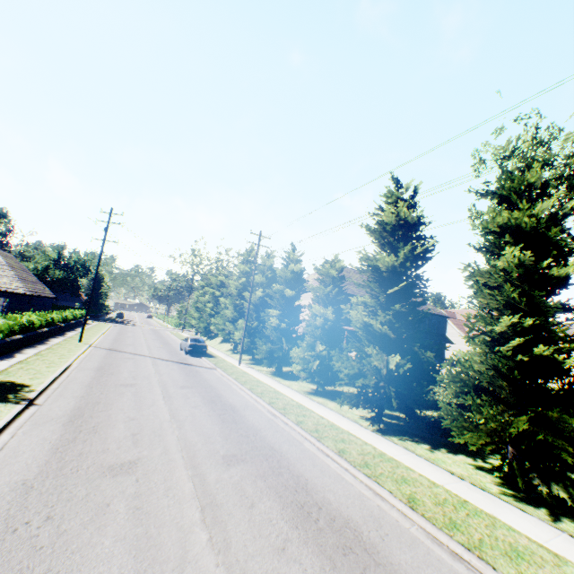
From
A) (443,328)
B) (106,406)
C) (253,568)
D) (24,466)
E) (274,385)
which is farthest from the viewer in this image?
(443,328)

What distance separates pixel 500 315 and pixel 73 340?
30.1 meters

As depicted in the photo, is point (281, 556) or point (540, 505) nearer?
point (281, 556)

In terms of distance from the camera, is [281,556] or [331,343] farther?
[331,343]

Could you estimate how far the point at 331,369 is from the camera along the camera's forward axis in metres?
18.5

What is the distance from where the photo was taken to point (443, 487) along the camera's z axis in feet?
25.9

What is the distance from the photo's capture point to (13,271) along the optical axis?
29.0 m

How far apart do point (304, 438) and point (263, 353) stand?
13.3 m

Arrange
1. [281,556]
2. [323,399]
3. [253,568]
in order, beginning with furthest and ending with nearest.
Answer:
[323,399] > [281,556] > [253,568]

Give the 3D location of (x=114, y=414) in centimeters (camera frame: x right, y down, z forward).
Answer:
(-596, 441, 991)

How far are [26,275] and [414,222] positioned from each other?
1564 inches

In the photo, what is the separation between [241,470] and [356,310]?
9.59 m

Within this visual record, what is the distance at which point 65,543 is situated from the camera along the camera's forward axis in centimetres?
447

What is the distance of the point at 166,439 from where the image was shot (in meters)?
8.55

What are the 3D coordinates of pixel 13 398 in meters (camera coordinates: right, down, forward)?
(-9.31, 3.81, 9.79)

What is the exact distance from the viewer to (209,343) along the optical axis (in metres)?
39.3

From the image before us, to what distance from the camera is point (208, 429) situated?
32.3ft

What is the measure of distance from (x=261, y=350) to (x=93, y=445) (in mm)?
17293

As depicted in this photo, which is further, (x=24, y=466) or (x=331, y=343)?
(x=331, y=343)

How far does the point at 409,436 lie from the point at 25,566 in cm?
1235

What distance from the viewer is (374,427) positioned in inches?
504

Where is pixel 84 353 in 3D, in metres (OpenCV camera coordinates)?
(-14.24, 4.70, 20.20)

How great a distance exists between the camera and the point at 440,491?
25.0 feet
